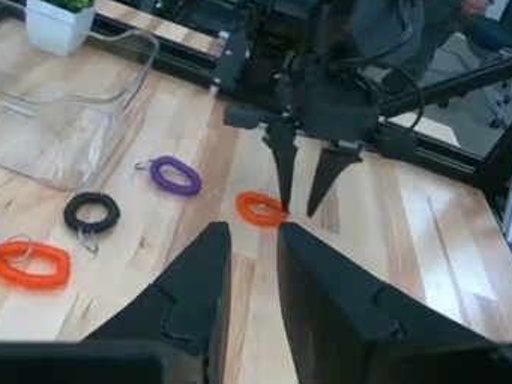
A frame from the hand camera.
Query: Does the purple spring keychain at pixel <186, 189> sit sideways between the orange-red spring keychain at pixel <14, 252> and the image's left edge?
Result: No
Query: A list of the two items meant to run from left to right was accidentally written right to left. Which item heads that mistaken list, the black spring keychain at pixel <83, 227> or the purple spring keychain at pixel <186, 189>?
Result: The purple spring keychain
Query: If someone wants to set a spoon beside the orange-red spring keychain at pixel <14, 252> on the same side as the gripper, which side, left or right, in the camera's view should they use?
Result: Right
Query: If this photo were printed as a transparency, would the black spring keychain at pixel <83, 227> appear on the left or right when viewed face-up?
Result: Left
